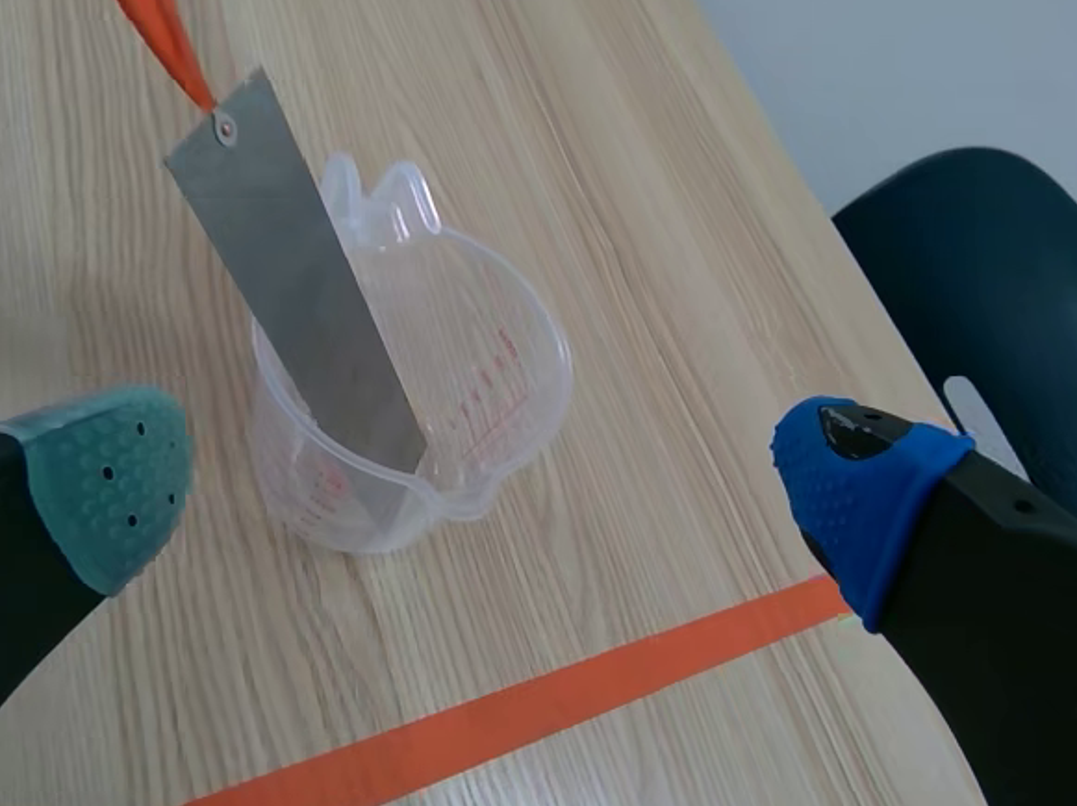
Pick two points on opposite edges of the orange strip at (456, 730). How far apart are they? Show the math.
Real size ≈ 1.9 cm
Opposite edges: (449, 710), (470, 766)
Size in pixels = √((470 - 449)² + (766 - 710)²) = 60 px
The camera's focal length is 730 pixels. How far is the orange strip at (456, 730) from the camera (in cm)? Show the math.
Depth = focal length · real size / size in pixels = 730 · 1.9 / 60 = 23.1 cm
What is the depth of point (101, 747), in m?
0.202
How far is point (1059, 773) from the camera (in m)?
0.068
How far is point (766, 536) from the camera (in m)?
0.353
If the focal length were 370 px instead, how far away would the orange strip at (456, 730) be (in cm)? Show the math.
Depth = focal length · real size / size in pixels = 370 · 1.9 / 60 = 11.7 cm
